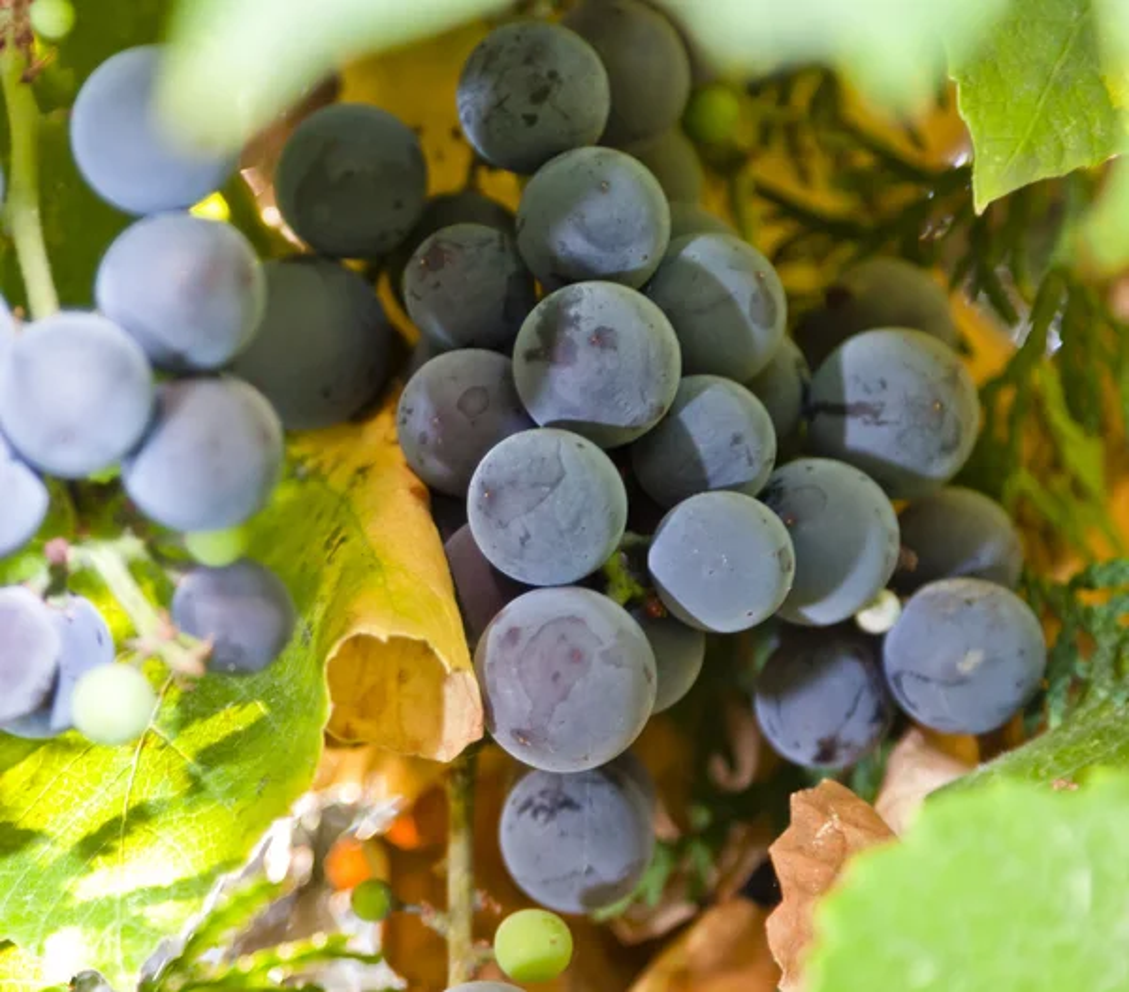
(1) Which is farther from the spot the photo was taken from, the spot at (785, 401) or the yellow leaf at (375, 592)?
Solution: the spot at (785, 401)
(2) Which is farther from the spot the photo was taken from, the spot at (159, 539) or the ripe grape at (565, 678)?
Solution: the ripe grape at (565, 678)
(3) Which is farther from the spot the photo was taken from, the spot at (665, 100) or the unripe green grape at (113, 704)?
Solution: the spot at (665, 100)
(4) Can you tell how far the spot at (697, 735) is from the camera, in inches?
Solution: 8.4 inches
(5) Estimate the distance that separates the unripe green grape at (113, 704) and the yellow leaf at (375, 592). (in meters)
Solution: 0.029 meters
